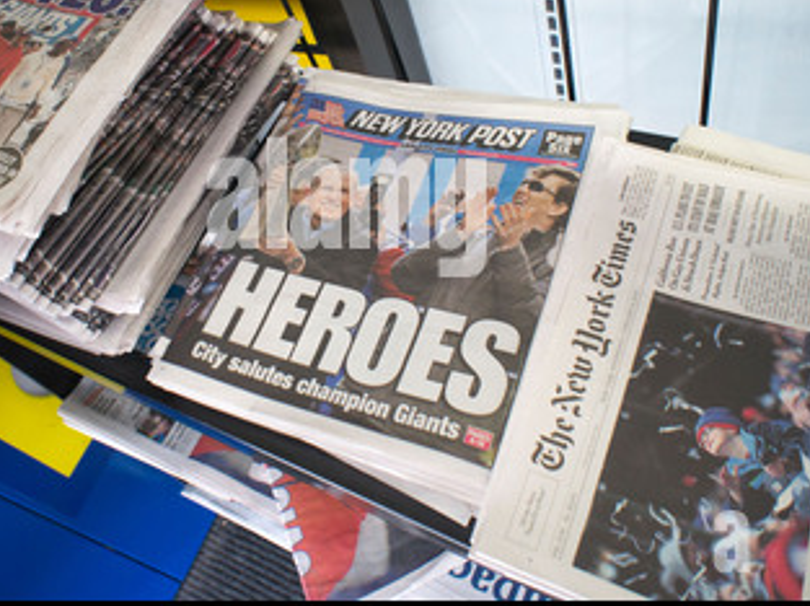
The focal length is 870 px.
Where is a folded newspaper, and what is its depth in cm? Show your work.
Position in the image: (386, 273)
Endpoints: (267, 423), (521, 102)
Apparent span = sqrt((521 - 267)^2 + (423 - 102)^2) = 409 px
True span: about 33.0 cm
Depth = focal length * true span / apparent span = 870 * 33.0 / 409 = 70.2 cm
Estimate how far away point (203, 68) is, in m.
0.802
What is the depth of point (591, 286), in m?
0.651
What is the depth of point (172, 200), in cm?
74.8
